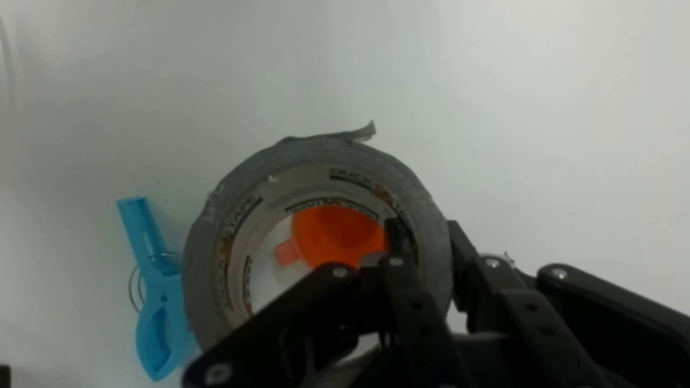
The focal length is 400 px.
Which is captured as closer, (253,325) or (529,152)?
(253,325)

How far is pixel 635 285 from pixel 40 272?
0.40 metres

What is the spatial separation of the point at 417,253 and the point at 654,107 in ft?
0.62

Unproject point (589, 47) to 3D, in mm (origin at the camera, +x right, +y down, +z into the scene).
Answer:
(142, -86, 232)

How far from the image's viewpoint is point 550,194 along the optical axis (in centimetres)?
24.4

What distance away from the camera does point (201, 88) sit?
0.26 metres

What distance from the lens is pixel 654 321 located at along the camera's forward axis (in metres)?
0.10

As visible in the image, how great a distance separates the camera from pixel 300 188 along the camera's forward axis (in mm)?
162

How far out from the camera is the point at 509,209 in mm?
247

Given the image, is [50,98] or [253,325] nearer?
[253,325]

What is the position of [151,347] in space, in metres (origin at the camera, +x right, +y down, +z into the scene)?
(-0.131, 0.103, 0.266)

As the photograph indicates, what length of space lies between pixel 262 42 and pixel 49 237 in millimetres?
205

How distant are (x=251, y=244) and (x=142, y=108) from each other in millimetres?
155

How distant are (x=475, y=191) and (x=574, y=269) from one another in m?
0.13

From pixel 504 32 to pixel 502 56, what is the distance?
0.01m

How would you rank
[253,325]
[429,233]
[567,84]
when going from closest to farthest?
1. [253,325]
2. [429,233]
3. [567,84]

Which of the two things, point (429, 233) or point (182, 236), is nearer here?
point (429, 233)

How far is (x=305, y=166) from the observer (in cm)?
15.3

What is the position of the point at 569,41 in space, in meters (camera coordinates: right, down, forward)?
(0.131, -0.090, 0.233)

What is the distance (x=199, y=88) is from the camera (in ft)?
0.84

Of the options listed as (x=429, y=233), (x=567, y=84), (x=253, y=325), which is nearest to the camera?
(x=253, y=325)

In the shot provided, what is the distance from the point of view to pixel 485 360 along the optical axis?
89 millimetres

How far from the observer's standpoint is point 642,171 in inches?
9.33
